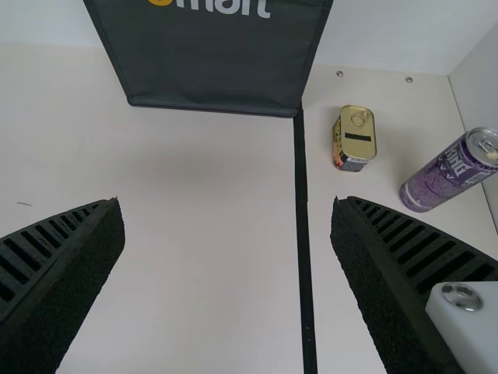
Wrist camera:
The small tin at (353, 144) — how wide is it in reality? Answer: About 6.5 cm.
